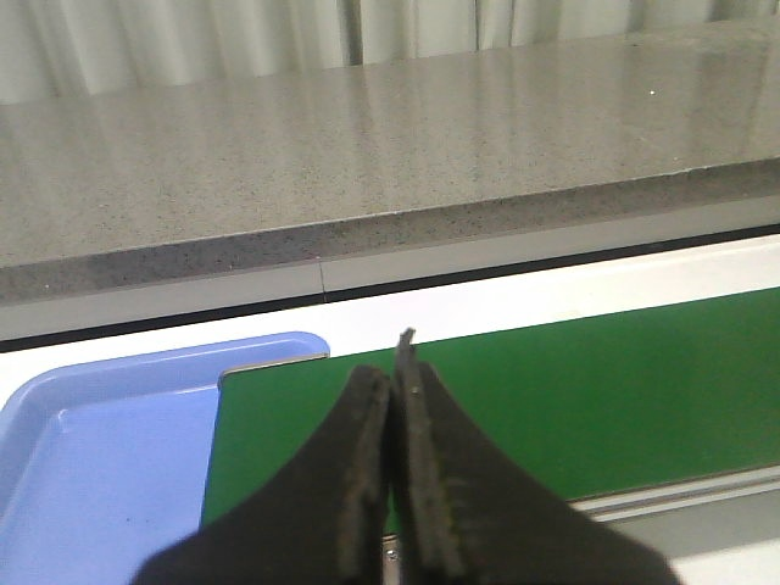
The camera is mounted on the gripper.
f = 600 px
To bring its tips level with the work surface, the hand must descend 0.171 m.
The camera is 0.261 m above the work surface.
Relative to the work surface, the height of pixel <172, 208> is 0.000 m.
